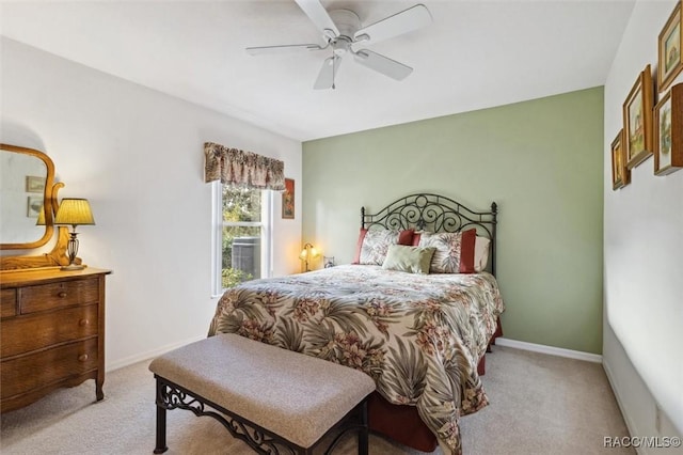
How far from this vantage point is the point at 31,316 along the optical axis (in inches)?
75.8

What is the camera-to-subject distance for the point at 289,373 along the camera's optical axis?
1539 millimetres

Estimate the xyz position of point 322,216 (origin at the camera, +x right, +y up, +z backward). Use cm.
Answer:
(-27, 16, -467)

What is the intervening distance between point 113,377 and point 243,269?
1734 mm

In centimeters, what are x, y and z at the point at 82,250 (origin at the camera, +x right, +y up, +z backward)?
(-204, -18, -254)

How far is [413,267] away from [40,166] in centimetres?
309

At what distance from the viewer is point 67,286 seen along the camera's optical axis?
6.86 feet

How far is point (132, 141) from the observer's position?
2.86m

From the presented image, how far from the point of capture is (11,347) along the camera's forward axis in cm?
184

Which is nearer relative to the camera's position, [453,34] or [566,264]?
[453,34]

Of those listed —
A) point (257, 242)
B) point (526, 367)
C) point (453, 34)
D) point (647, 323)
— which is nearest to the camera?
point (647, 323)

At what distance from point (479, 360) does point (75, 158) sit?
3.43 metres

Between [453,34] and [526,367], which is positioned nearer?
[453,34]

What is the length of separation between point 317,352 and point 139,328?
1.99 m

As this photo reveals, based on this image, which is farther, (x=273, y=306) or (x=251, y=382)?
(x=273, y=306)

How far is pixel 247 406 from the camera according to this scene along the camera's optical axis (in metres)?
1.33

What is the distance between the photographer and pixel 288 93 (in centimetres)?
313

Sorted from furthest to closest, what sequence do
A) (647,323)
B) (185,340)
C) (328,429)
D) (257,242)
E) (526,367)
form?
(257,242) → (185,340) → (526,367) → (647,323) → (328,429)

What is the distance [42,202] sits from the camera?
7.68ft

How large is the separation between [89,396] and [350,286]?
78.8 inches

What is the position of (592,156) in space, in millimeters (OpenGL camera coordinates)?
(2290, 647, -2932)

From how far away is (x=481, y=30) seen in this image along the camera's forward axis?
2.10 m

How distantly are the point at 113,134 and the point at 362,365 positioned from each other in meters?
2.75
